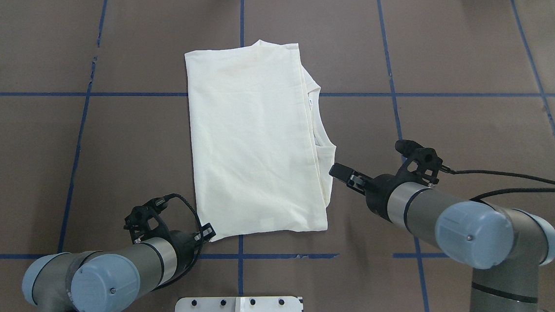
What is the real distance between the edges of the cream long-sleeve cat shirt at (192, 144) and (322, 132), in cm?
32.3
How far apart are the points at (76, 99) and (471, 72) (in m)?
1.062
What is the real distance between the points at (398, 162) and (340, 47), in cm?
34.9
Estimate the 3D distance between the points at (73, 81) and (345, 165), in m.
0.735
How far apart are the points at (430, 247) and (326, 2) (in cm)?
71.2
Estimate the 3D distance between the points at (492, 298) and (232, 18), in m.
0.849
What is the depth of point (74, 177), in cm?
81.9
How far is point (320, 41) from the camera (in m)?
0.967
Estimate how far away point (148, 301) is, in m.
0.722
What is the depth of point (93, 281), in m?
0.437
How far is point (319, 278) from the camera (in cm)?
74.3
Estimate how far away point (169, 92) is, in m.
0.897
